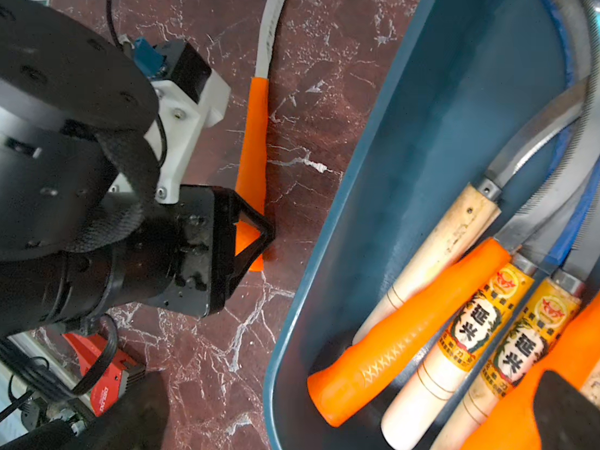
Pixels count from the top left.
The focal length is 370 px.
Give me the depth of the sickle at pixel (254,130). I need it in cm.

The depth is 29.6 centimeters.

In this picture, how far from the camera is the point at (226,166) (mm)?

Roughly 330 millimeters from the viewpoint.

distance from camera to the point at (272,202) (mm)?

The camera is 306 millimeters from the point at (272,202).

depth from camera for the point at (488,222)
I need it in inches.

The camera is 8.1 inches from the point at (488,222).

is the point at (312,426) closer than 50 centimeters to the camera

yes

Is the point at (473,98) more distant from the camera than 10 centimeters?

yes

